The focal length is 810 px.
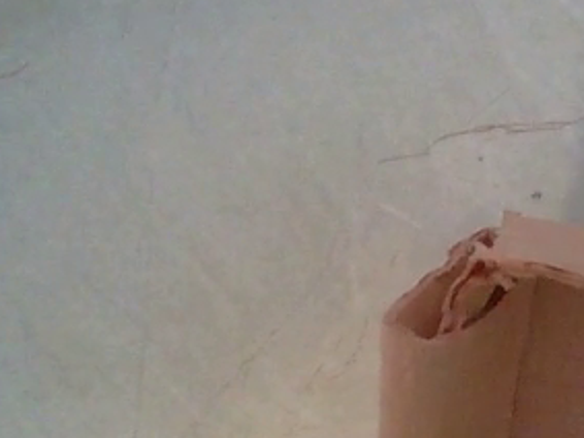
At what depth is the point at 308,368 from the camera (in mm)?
121

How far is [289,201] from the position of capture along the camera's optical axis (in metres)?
0.120

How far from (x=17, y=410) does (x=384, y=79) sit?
72 mm

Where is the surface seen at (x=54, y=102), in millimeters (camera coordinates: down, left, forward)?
(-16, 33, 122)

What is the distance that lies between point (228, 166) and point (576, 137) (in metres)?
0.052

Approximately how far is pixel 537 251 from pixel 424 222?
0.017m

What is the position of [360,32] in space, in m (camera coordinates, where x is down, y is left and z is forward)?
(-0.027, -0.010, 0.119)

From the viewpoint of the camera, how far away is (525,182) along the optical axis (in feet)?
0.388

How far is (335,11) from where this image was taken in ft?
0.391

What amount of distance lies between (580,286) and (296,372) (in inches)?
1.72

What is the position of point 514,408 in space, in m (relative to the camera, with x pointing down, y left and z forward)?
(0.027, -0.032, 0.113)

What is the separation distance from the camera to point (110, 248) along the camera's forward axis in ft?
0.399

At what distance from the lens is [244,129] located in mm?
120

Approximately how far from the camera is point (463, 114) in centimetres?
11.9

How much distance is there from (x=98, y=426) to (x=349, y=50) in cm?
6.6

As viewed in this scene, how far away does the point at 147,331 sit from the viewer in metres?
0.122

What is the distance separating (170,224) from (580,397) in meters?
0.065

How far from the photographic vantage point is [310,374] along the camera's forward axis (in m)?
0.121
